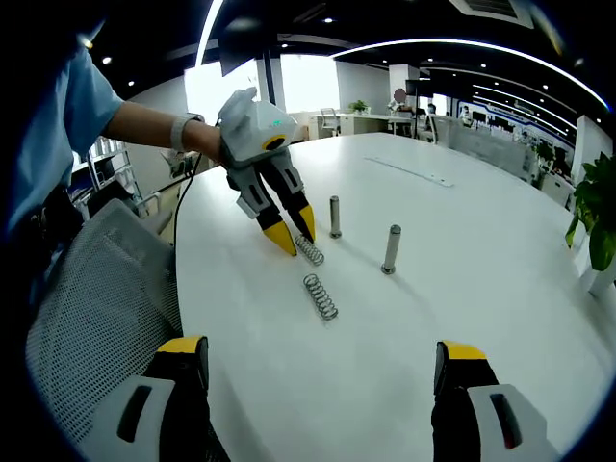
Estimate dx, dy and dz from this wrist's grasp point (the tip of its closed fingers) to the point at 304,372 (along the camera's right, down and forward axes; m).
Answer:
(-0.013, 0.044, 0.020)

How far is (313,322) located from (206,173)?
74.9 cm

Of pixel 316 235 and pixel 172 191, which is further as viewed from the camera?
pixel 172 191

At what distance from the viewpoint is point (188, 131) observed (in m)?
0.196

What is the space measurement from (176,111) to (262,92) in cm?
189.7

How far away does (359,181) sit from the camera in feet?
1.478

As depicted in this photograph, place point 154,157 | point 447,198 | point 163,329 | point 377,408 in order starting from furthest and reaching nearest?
point 154,157 > point 447,198 > point 163,329 > point 377,408

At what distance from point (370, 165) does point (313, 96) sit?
179.23 inches

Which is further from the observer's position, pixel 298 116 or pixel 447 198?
pixel 298 116

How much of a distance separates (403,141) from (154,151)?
470.3 cm

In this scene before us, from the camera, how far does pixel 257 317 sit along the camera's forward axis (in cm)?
19.3

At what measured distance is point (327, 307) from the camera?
0.190m

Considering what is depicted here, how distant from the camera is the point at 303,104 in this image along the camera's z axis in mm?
3864

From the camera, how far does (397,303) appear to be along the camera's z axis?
19.1cm

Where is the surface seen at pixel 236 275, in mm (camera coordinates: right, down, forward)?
(-100, 39, 242)

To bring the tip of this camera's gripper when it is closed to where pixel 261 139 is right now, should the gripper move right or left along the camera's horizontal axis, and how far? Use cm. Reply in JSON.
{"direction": "left", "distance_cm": 5.6}

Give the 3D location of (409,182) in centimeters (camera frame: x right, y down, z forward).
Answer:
(22.3, -14.8, 43.4)

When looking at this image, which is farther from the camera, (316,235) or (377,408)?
(316,235)

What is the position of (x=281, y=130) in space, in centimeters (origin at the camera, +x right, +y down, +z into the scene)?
(-3.4, -11.3, 17.7)

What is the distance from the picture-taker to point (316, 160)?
2.032 feet

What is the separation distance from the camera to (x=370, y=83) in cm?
388.1

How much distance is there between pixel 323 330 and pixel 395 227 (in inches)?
4.78

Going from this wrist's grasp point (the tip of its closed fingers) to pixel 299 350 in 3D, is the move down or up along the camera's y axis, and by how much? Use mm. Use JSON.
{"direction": "down", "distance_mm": 32}

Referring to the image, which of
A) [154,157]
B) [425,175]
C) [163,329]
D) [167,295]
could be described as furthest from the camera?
[154,157]

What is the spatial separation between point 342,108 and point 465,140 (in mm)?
4371

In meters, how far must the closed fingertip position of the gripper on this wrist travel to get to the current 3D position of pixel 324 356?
0.046

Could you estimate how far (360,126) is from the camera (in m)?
3.306
